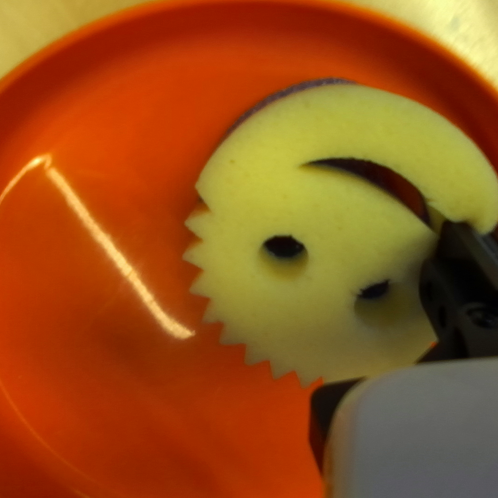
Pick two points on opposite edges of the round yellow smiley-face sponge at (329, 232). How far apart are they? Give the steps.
Actual span ≈ 9.9 cm
Edges: (261, 361), (403, 96)
Span in the image = √((403 - 261)² + (361 - 96)²) = 301 px
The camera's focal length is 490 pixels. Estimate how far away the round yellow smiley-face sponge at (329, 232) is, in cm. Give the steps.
Depth = focal length × actual span / span in the image = 490 × 9.9 / 301 = 16.1 cm
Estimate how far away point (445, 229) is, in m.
0.147
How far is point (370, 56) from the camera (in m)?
0.166
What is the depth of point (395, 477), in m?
0.064
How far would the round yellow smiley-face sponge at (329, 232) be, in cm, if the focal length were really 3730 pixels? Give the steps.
Depth = focal length × actual span / span in the image = 3730 × 9.9 / 301 = 122.7 cm
